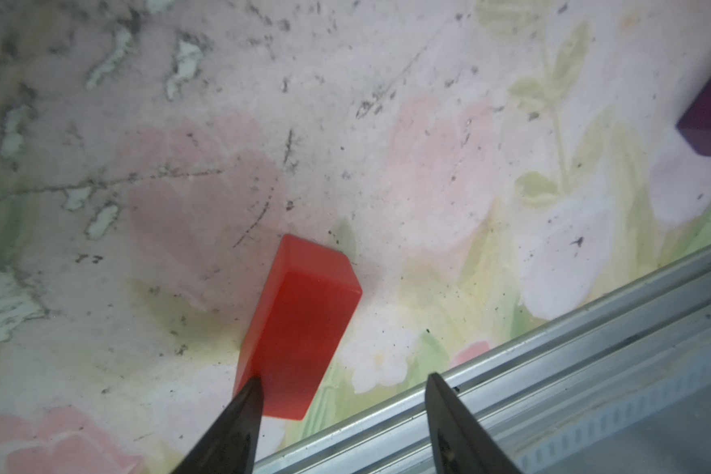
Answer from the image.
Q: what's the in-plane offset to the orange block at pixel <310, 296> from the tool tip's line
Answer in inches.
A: 0.4 inches to the left, then 1.3 inches up
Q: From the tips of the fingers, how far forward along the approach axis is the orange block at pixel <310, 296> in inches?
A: 0.3 inches
